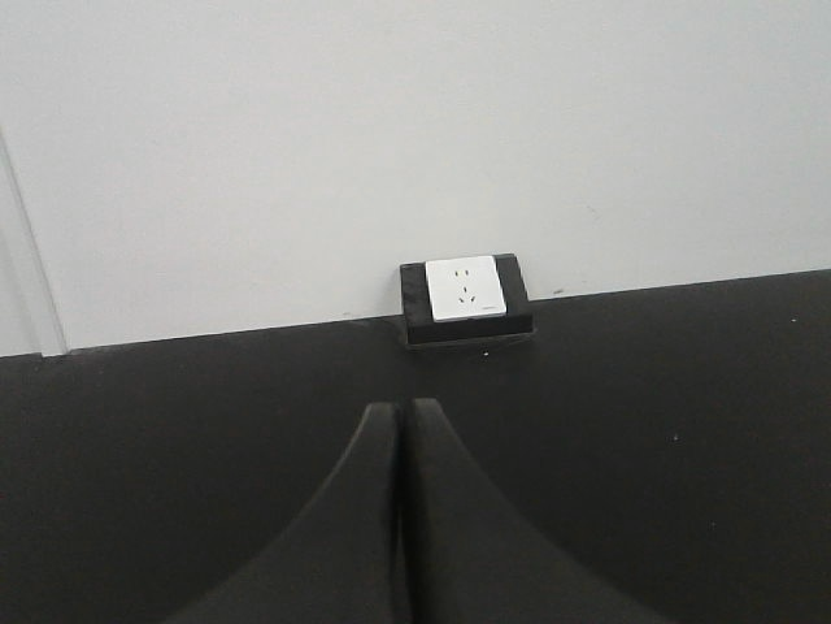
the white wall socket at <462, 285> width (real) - 8 centimeters
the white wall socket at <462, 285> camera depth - 76 centimeters
